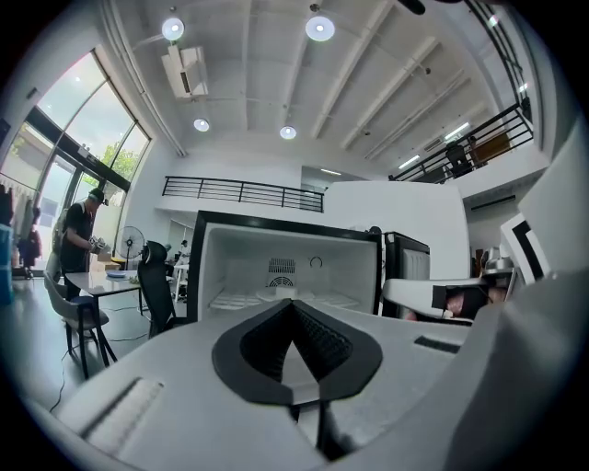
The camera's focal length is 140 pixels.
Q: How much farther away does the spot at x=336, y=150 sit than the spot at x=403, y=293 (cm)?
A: 513 centimetres
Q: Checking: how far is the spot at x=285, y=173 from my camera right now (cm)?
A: 477 centimetres
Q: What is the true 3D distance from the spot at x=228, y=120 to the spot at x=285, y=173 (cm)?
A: 280 centimetres
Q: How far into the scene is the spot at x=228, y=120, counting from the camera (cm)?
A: 374 centimetres
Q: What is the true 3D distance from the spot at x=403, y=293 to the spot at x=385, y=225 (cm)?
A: 252 centimetres
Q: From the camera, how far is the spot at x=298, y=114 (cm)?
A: 386 centimetres
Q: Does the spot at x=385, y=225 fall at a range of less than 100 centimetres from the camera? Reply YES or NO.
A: NO
